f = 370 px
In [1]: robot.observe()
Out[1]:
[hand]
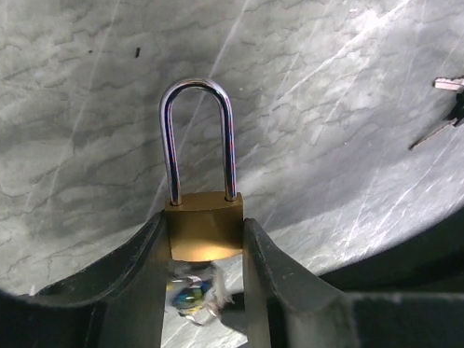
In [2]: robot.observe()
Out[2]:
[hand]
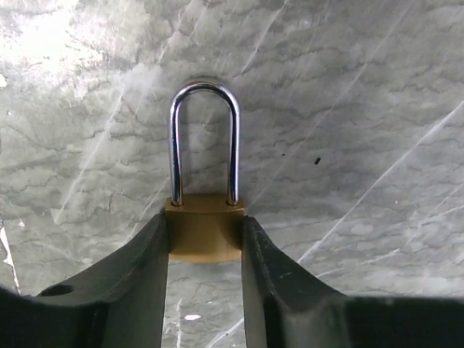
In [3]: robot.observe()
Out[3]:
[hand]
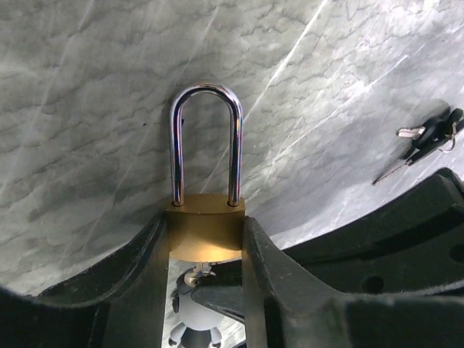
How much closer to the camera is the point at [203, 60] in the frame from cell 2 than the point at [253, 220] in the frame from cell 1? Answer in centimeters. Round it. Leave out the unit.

2

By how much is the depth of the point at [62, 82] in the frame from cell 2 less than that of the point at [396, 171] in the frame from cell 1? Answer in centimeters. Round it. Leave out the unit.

14

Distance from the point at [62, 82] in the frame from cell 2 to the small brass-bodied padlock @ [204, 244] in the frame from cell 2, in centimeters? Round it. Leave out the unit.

7

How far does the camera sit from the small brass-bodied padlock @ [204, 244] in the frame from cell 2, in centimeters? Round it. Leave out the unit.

11

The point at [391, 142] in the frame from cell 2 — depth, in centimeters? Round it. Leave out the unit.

14

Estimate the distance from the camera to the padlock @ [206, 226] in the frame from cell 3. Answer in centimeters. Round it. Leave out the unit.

13

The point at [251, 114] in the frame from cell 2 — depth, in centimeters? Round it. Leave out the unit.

13

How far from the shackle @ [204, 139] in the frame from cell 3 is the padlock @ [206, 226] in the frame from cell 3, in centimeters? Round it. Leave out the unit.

3

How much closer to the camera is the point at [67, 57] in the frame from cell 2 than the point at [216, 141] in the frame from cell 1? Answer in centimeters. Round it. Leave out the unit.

4

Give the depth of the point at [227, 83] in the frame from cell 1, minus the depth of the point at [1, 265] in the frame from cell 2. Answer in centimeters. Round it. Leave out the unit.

-2

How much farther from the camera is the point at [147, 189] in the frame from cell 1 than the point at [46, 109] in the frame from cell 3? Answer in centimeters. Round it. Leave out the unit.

5

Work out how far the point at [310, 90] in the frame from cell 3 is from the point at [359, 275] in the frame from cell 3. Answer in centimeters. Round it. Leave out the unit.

8

